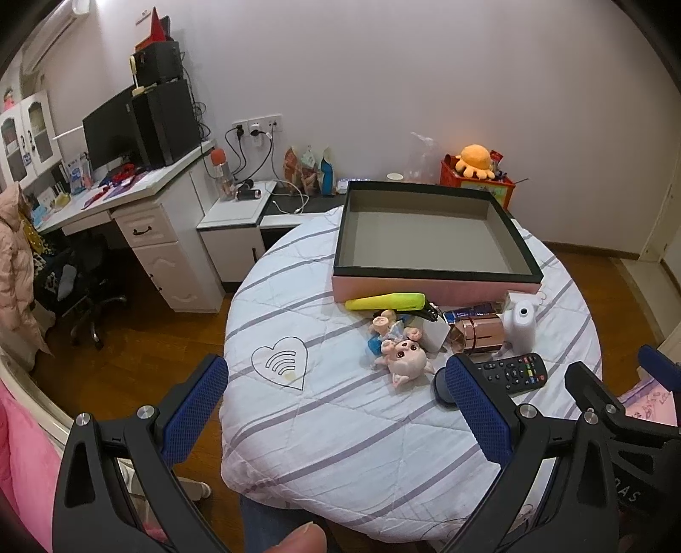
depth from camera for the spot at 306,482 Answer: 18.6 cm
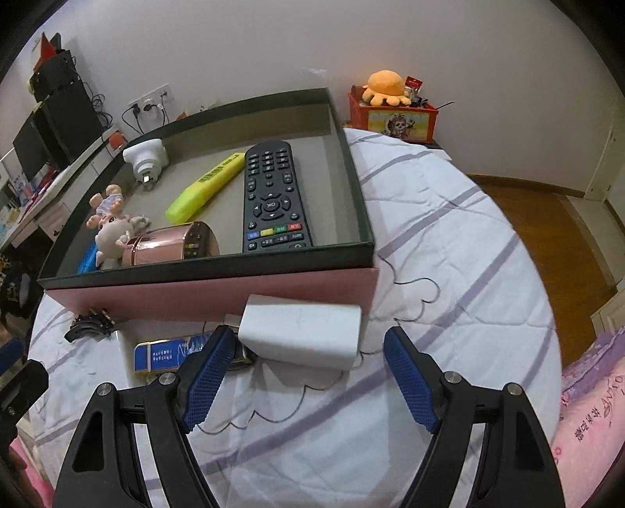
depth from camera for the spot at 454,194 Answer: 17.5 cm
